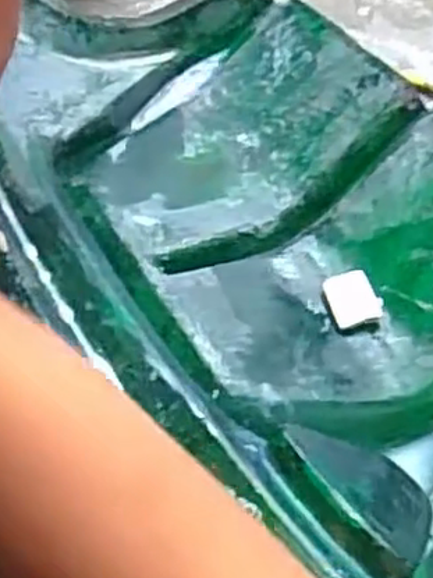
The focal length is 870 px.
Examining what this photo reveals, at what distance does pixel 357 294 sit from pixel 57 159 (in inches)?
9.40

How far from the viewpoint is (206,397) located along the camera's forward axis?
1.678ft

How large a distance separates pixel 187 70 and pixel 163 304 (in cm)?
29.5

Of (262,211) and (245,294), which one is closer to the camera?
(245,294)

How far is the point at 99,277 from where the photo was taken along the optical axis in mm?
559

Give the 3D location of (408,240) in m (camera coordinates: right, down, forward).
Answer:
(0.135, -0.034, 0.601)

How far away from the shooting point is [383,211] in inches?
24.31

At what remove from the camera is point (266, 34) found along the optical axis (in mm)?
742

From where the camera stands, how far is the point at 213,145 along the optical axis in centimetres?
70.1

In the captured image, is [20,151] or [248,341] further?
[20,151]

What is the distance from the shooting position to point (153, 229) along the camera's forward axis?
610 mm

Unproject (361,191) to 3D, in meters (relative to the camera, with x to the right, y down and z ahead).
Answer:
(0.106, -0.071, 0.631)

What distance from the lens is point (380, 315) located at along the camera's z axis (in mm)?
587

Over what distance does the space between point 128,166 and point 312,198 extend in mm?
139

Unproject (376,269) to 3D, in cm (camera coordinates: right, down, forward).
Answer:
(11.3, -1.4, 60.2)

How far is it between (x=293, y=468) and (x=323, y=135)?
307 millimetres

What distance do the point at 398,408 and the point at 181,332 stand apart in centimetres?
14.8

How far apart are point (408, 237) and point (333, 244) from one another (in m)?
0.05

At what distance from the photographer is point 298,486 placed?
0.45m

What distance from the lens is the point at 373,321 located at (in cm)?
58.0
